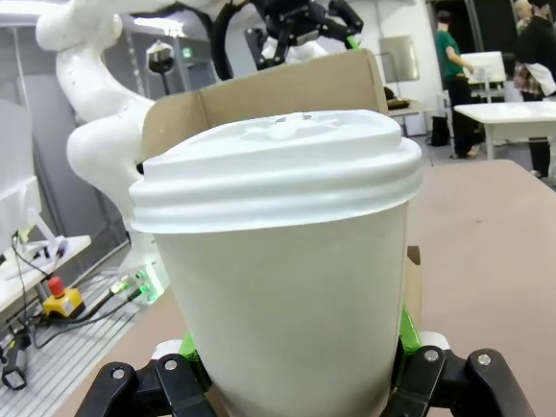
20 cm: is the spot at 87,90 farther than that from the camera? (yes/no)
yes
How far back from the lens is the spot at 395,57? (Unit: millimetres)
The spot at 395,57 sits about 5696 mm away.
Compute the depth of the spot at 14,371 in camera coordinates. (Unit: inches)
I'd say 18.5 in.
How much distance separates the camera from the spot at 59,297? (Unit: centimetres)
68.9 cm.
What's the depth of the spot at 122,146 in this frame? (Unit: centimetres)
Depth: 60.0 cm.
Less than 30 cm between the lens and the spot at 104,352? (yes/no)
no
